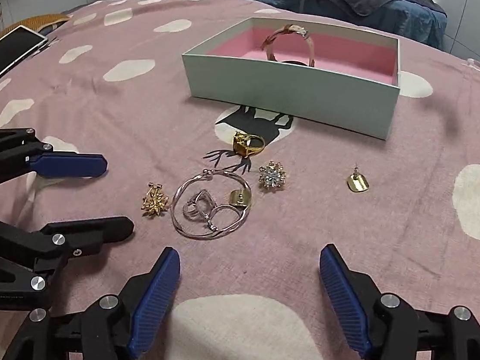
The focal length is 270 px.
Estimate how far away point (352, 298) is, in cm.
7.8
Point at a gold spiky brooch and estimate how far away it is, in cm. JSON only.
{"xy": [154, 204], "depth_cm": 16.0}
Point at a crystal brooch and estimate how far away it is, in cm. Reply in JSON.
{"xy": [271, 176], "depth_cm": 16.7}
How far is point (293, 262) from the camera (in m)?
0.129
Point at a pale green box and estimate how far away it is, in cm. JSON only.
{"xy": [294, 92], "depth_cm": 20.5}
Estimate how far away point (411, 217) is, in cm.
14.1
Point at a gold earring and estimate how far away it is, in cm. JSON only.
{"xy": [359, 183], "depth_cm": 16.4}
